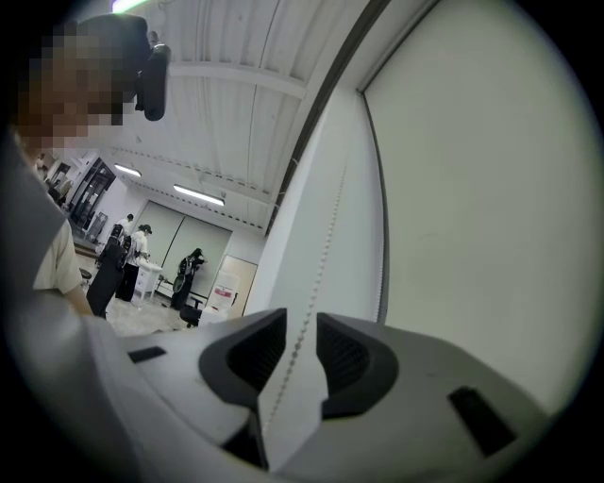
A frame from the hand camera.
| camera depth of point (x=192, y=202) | 3.45 meters |
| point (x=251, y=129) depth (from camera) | 1.30 meters |
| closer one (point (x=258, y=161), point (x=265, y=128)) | point (x=265, y=128) |
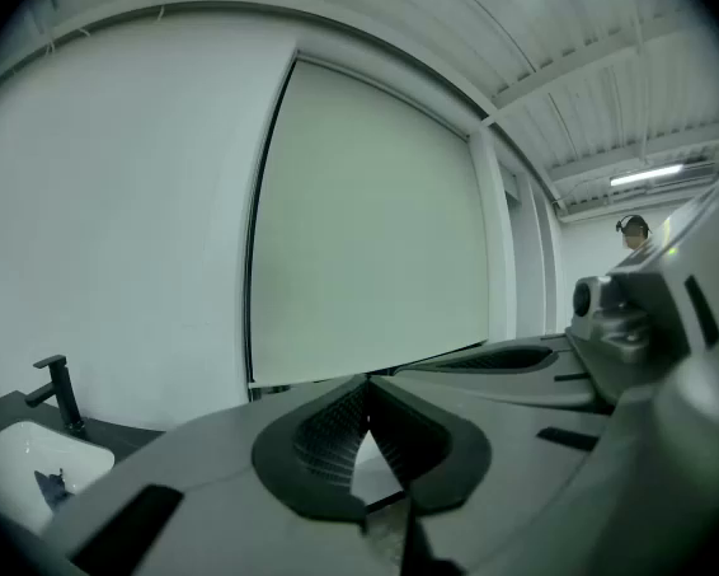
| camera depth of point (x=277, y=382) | 0.62 meters |
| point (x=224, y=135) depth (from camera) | 0.41 meters |
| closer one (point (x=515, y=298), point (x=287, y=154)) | point (x=287, y=154) |
